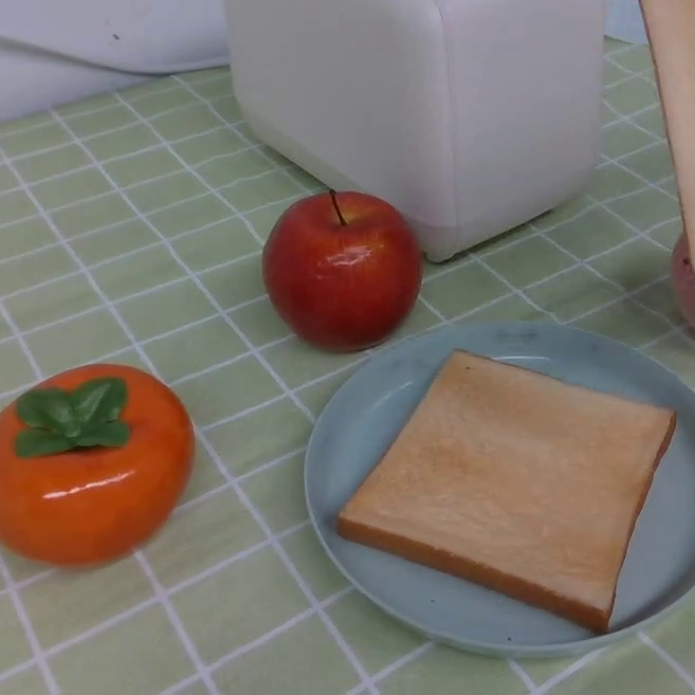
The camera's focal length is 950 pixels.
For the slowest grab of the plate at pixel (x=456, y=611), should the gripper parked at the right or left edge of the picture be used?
left
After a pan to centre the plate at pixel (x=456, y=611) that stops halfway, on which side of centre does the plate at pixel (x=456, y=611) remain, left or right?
right
